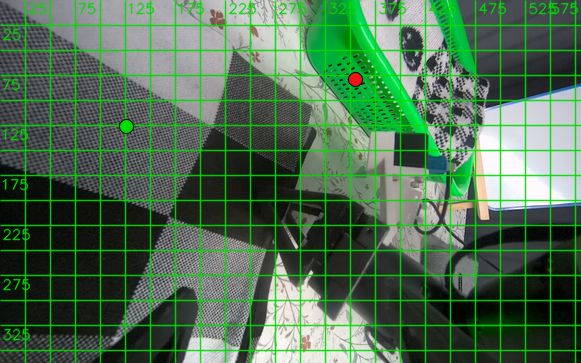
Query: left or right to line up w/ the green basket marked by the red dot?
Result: right
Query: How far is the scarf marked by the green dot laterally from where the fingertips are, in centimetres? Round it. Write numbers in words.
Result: left twelve centimetres
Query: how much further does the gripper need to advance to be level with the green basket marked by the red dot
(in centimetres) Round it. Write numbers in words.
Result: twenty centimetres
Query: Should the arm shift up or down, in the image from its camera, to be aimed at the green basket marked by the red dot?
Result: up
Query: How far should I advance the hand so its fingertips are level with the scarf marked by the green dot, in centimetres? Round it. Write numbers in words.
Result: nine centimetres
